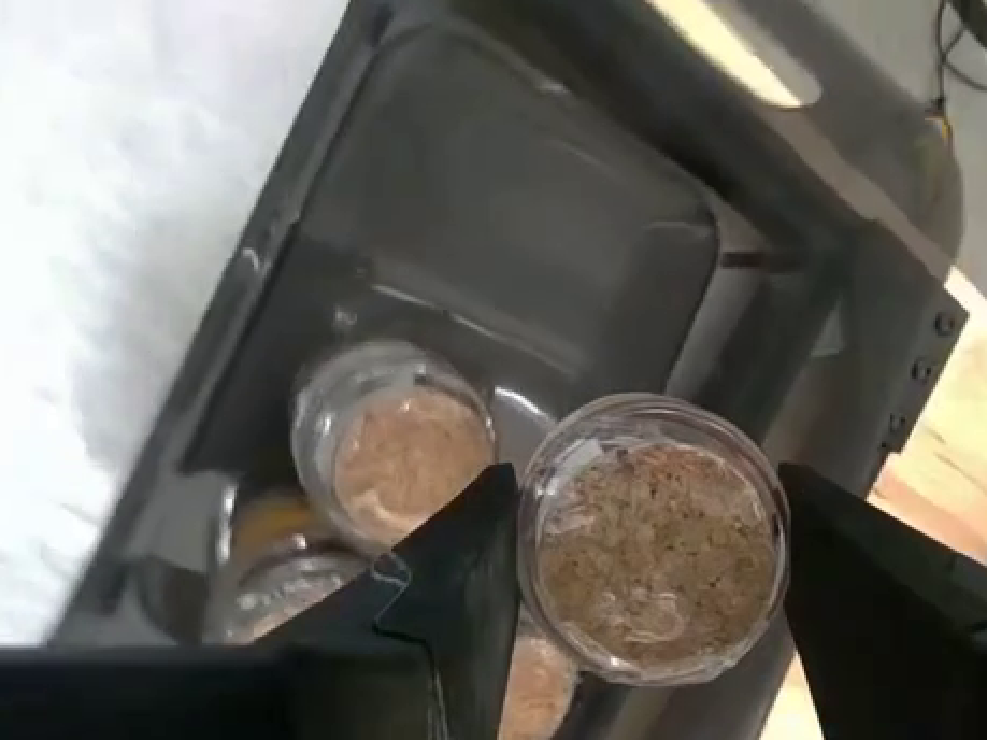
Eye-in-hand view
A grasp on the held brown-filled jar at (652, 564) requires a jaw opening of about 35 millimetres.
